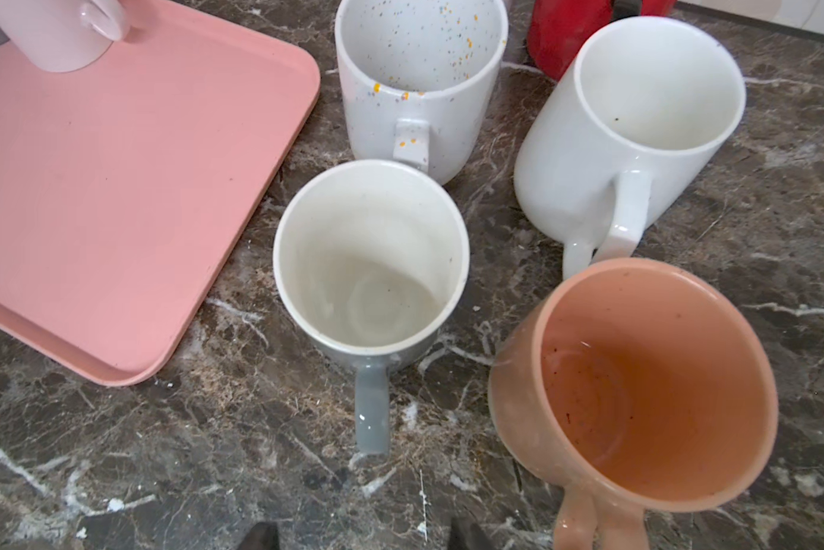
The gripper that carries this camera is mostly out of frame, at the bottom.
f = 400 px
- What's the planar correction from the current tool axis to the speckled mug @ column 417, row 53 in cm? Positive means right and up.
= 3.9, 11.2
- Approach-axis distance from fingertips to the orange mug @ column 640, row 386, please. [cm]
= 11.7
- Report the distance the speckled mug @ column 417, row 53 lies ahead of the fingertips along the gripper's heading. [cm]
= 24.5
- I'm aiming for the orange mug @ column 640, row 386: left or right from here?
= right
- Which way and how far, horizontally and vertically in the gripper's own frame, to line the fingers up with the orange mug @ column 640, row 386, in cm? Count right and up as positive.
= 15.5, -4.6
